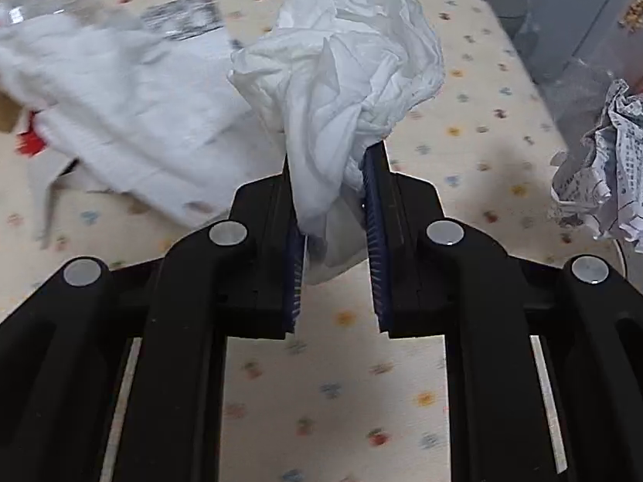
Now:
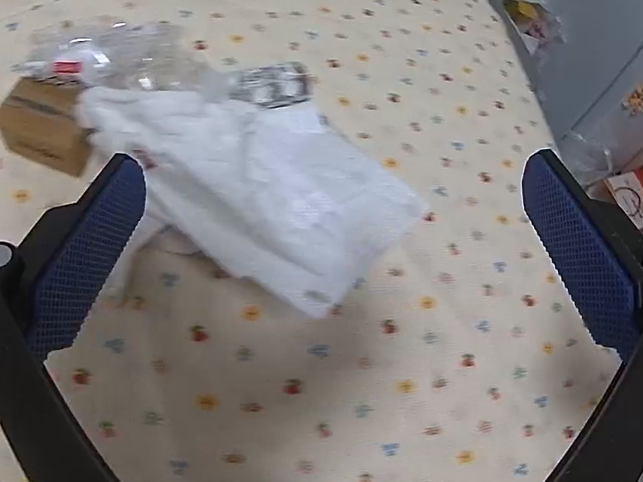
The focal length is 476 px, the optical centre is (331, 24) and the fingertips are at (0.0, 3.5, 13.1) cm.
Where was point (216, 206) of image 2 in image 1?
[98, 125]
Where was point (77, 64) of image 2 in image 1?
out of view
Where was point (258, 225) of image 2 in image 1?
[141, 140]
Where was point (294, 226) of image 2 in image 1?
[186, 142]
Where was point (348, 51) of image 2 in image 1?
out of view
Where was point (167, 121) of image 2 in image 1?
[40, 42]
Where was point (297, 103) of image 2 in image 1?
[209, 32]
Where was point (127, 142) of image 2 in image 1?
[15, 74]
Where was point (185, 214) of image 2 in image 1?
[79, 141]
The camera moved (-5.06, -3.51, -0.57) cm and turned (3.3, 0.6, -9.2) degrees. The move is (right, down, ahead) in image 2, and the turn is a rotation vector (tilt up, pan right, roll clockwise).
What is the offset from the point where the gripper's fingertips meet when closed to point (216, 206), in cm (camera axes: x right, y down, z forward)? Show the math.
Same point in image 1: (98, 125)
Lens distortion: too large to triangulate
Depth ≈ 16.0 cm
Right of the camera ≈ -4.2 cm
Down from the camera ≈ 6.6 cm
Offset = (right, down, depth) - fingertips = (-4.2, 6.6, 16.0) - (0.0, 3.5, 13.1) = (-4.2, 3.1, 2.9) cm
Between the fingers? no
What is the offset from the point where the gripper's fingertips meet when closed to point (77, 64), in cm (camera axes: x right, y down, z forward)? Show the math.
Same point in image 1: out of view, so can't triangulate
Depth ≈ 19.9 cm
Right of the camera ≈ -11.8 cm
Down from the camera ≈ 1.9 cm
Offset = (right, down, depth) - fingertips = (-11.8, 1.9, 19.9) - (0.0, 3.5, 13.1) = (-11.8, -1.6, 6.8) cm
Between the fingers? no
